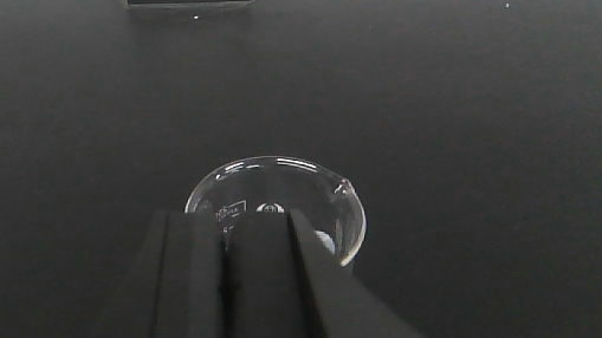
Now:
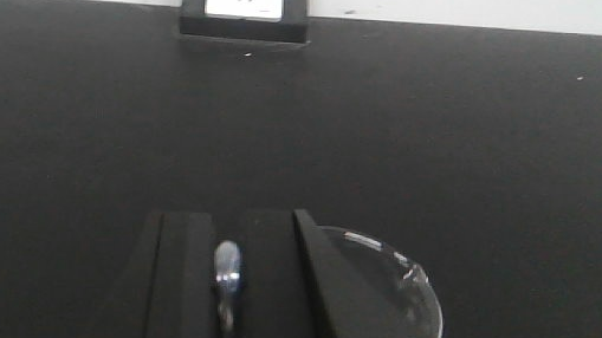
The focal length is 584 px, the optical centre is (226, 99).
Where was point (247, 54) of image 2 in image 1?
[196, 17]
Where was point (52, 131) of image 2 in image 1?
[15, 110]
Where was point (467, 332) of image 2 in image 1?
[409, 238]
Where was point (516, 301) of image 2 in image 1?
[451, 207]
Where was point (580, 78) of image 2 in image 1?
[506, 5]
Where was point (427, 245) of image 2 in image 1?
[372, 169]
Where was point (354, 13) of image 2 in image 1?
out of view
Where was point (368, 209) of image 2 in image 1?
[318, 145]
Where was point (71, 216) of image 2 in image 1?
[43, 184]
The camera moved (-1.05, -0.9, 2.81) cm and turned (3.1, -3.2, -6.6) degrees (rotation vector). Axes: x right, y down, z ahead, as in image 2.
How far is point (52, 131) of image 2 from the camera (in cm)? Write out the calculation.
Same point in image 1: (15, 110)
Lens distortion: small
Without the rotation = (15, 110) rotated by (-3.1, 3.2, 6.6) degrees = (49, 119)
Shift in y = 119 - 131 = -12 px
Pixels from centre = 119 - 99 = 20 px
Depth = (focal length × move down - pixels from centre × move ahead) / shift = (584 × (-0.9) - 20 × 2.81) / (-12) = (-525.6 - 56.2) / (-12) = -581.8 / (-12) = 48.5 cm
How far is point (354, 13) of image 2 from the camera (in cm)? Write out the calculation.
Same point in image 1: out of view, so can't triangulate
Depth by eye ≈ 72.8 cm
